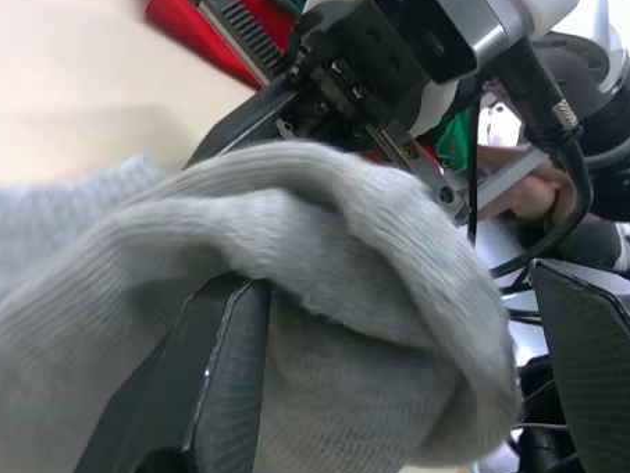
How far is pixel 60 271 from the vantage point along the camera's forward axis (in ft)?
0.297

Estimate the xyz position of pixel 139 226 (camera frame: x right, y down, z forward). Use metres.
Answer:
(-0.029, -0.002, 0.091)

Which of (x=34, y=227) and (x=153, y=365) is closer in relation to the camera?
(x=153, y=365)

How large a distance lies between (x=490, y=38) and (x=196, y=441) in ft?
0.357

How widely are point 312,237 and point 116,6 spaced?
24.3 cm

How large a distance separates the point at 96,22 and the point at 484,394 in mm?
249

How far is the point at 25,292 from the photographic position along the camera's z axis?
0.092 m

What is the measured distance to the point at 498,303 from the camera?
0.088 m

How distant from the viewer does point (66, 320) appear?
0.091 meters

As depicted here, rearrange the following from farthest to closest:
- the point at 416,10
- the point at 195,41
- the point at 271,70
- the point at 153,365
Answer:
the point at 195,41 → the point at 271,70 → the point at 416,10 → the point at 153,365

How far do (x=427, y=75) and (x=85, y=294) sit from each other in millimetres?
110

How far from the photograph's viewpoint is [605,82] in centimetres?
25.7

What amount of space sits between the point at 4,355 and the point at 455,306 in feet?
0.248

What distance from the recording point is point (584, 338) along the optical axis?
0.079 meters

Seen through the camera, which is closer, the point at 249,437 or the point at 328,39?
the point at 249,437

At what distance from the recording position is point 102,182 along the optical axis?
14.9 centimetres

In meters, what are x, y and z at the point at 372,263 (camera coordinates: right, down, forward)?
(0.009, 0.004, 0.090)

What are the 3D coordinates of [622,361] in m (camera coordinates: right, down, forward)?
(0.039, 0.016, 0.068)

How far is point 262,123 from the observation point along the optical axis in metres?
0.169

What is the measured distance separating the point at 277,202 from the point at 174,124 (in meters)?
0.174

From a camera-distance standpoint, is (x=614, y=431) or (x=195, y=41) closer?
(x=614, y=431)

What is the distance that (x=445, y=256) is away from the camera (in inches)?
3.39

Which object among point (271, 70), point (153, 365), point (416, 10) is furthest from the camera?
point (271, 70)
